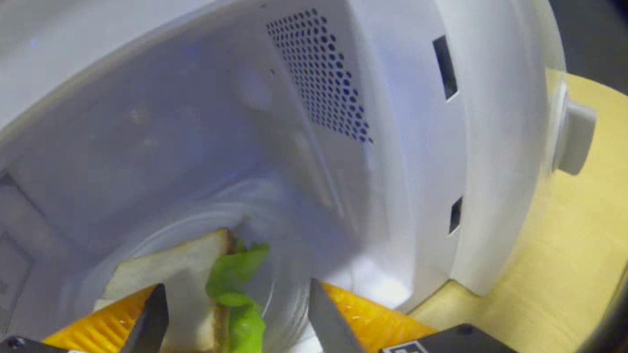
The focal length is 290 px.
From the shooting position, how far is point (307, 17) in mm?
76

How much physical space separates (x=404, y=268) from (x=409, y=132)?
95 millimetres

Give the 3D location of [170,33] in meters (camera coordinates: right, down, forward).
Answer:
(-0.024, -0.030, 0.040)

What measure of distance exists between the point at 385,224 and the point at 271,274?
10.2 centimetres

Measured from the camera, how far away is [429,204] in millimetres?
112

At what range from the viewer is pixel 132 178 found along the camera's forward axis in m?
0.24

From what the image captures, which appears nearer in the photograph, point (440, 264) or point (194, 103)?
point (440, 264)

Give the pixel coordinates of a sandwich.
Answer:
(186, 273)

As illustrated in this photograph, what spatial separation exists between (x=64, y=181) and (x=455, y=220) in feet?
1.03

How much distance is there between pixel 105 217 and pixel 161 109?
5.59 inches

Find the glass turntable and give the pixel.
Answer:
[283, 286]

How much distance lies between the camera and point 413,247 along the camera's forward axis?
0.12 m

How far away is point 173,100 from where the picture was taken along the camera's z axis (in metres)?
0.24

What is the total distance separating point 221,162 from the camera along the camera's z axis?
0.963 feet

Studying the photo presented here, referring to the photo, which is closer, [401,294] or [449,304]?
[401,294]

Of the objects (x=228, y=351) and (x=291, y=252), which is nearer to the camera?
(x=228, y=351)

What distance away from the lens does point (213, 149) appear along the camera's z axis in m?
0.28

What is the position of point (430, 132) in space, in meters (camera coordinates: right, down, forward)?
(0.041, -0.016, 0.091)

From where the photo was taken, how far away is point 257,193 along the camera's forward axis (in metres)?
0.27
